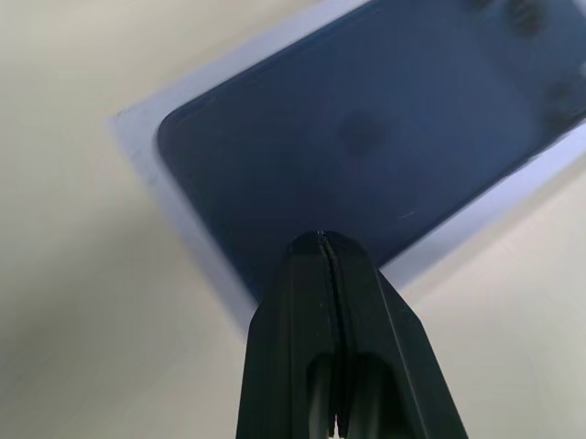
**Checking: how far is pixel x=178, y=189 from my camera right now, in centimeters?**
Around 9.5 cm.

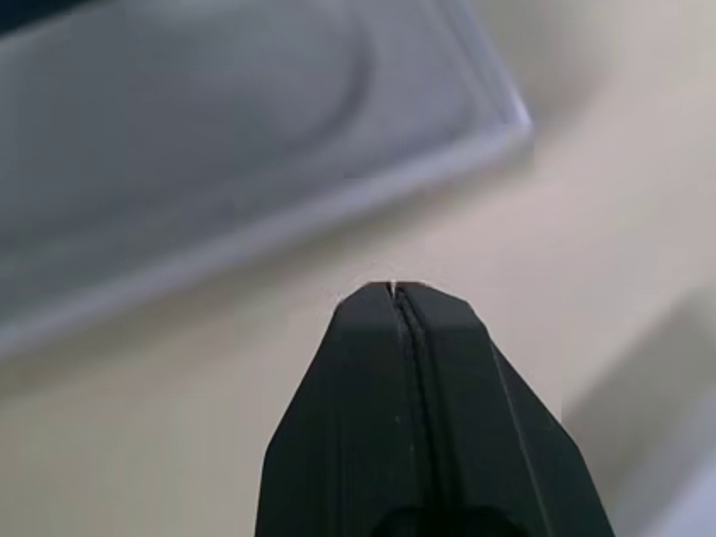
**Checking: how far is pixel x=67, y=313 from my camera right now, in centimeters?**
Around 13.7 cm.

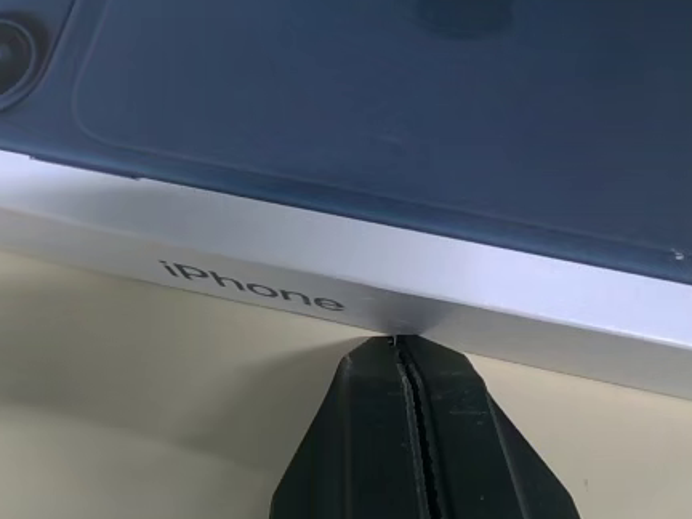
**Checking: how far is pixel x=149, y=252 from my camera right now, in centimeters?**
Around 9.0 cm.

